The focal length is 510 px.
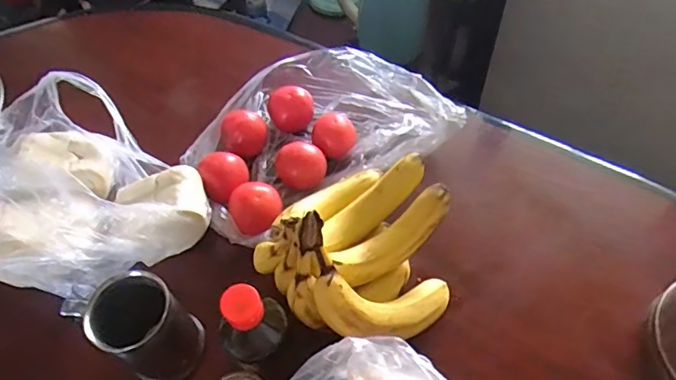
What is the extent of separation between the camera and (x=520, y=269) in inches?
21.84

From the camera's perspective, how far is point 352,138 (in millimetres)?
635

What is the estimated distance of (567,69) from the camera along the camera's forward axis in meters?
1.178

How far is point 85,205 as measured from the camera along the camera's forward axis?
1.631 feet

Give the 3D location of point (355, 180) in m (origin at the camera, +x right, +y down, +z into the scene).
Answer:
(0.019, -0.011, 0.568)

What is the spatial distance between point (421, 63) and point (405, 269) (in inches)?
29.88

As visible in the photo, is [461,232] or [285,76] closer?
[461,232]

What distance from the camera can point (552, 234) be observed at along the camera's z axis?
57.7cm

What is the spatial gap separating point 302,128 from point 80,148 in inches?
10.34

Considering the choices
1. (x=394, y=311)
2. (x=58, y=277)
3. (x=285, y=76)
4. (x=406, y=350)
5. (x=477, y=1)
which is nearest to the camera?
(x=406, y=350)

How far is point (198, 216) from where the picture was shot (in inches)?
21.19

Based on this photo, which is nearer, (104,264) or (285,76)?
(104,264)

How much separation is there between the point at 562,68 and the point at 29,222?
3.646 feet

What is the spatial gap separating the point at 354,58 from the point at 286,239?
33.1 centimetres

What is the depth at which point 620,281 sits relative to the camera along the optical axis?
0.536 meters

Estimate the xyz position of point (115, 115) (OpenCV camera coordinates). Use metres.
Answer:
(-0.263, -0.088, 0.602)

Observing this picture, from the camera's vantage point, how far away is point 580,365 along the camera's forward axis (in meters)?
0.491

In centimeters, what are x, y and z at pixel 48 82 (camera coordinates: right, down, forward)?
(-33.6, -12.6, 59.2)

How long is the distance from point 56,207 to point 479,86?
906 mm

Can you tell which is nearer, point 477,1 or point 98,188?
point 98,188

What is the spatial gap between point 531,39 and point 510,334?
0.853 meters

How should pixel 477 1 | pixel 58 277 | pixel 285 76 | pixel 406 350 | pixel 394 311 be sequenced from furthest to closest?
pixel 477 1 > pixel 285 76 > pixel 58 277 > pixel 394 311 > pixel 406 350

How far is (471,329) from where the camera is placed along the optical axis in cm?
51.4
